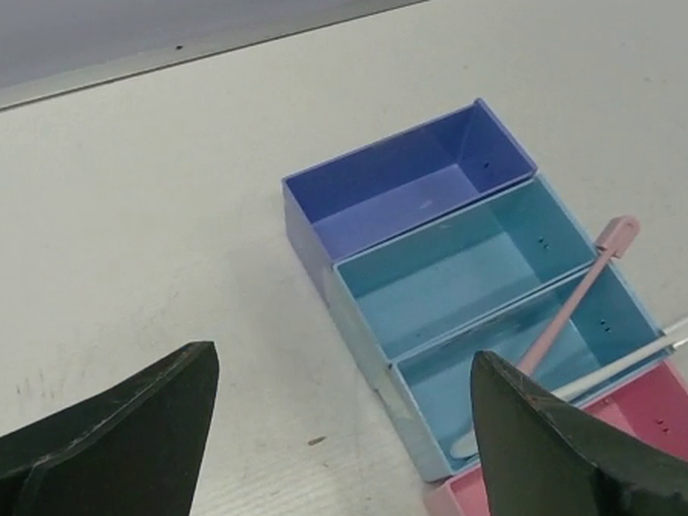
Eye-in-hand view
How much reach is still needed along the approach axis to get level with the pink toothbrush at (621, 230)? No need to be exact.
20 centimeters

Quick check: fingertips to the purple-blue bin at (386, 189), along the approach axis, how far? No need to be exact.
29 centimeters

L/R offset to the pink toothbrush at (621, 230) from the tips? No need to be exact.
17 centimeters right

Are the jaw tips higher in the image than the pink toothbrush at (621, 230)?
no

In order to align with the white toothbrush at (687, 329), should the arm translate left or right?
right

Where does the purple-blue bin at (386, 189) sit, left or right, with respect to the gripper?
right

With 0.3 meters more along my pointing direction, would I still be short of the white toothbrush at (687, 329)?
no

